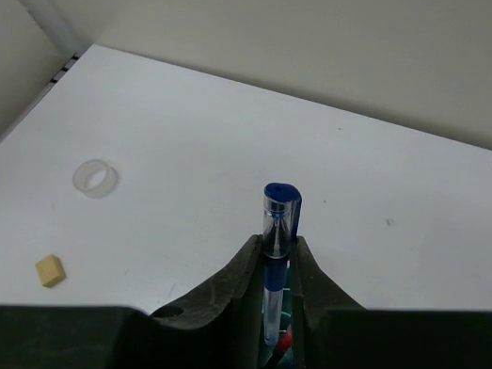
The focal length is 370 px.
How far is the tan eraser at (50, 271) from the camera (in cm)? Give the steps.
Actual size ≈ 3.4 cm
Endpoints: (45, 258), (55, 284)
Apparent size = √((55 − 45)² + (284 − 258)²) = 28 px
Distance from the camera = focal length × actual size / apparent size = 370 × 3.4 / 28 = 44.9 cm
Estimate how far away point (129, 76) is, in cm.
59.8
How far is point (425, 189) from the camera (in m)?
0.457
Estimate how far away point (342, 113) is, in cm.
52.4
